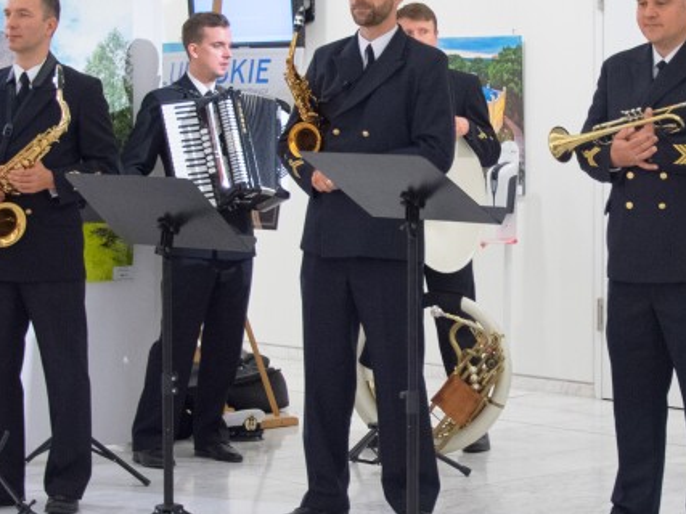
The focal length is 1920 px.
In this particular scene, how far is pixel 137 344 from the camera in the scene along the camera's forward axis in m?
8.38

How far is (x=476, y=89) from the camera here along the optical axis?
26.0ft

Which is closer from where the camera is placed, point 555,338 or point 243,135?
point 243,135

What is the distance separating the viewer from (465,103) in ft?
25.8

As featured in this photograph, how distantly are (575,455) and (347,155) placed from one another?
3.43m

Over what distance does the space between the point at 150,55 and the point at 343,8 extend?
3.06 meters

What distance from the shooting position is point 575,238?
10047 mm

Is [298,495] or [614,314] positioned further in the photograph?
[298,495]

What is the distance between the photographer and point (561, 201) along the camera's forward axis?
10095mm

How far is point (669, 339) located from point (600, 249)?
3.85 meters

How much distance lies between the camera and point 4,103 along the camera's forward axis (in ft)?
22.9

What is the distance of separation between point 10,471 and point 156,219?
5.52 ft

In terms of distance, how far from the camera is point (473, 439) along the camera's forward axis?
25.4 ft

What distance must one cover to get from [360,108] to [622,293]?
1.05m

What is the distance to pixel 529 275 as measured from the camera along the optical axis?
405 inches

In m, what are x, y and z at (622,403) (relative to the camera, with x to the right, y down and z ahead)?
(0.91, 0.48, 6.23)

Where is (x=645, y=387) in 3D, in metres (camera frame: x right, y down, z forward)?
(0.98, 0.43, 6.18)

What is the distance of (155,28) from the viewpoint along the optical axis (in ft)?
27.5

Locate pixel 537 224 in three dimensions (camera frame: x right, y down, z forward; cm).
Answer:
(104, -18, 1023)

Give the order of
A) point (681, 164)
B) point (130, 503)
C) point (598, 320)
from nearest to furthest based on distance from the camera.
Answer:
point (681, 164) → point (130, 503) → point (598, 320)

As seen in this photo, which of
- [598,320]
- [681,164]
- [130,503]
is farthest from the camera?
[598,320]

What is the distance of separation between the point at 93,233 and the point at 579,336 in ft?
9.99

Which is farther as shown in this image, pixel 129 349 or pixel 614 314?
pixel 129 349
